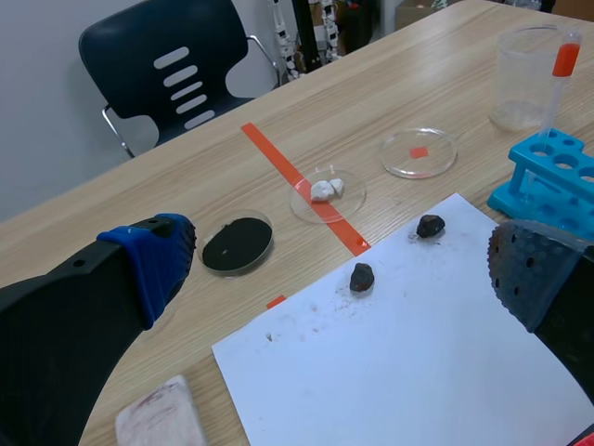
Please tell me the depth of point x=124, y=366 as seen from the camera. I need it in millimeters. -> 348 mm
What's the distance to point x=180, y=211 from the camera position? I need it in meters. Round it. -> 0.48 m
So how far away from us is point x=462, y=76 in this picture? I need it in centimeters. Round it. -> 55 cm
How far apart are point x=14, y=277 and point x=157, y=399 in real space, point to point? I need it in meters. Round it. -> 0.31 m
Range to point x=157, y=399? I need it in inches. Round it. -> 12 in
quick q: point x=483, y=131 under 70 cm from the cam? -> Yes
